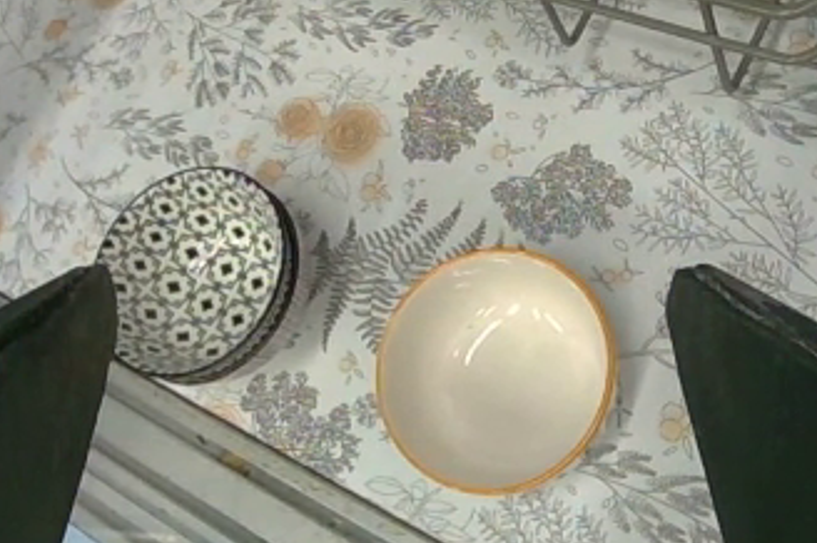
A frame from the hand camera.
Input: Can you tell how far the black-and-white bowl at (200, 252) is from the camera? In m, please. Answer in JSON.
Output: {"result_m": 0.517}
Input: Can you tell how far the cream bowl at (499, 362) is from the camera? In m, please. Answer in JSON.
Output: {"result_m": 0.471}
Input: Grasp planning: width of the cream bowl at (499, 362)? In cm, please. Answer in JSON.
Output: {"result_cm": 11.0}
